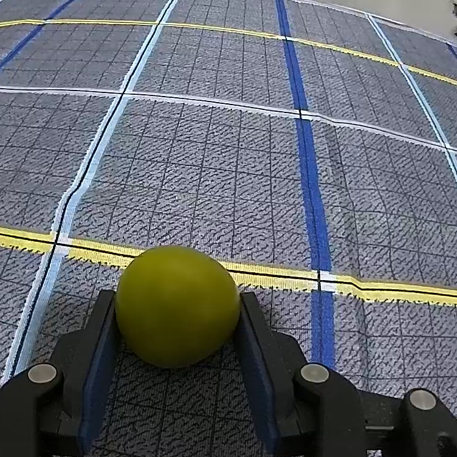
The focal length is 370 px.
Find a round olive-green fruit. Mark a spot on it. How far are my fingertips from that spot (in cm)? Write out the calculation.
Where the fingertips would meet: at (177, 310), depth: about 12.9 cm
Round olive-green fruit: at (175, 295), depth: about 9.7 cm
Forward = object depth - fingertip depth = 9.7 - 12.9 = -3.2 cm
Right of the fingertips: about -0.1 cm
Down from the fingertips: about -1.3 cm
Total distance = sqrt(forward^2 + right^2 + down^2) = sqrt((-3.2)^2 + (-0.1)^2 + (-1.3)^2) = 3.5 cm
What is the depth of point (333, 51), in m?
0.261
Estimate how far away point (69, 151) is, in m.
0.180
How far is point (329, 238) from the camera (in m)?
0.147
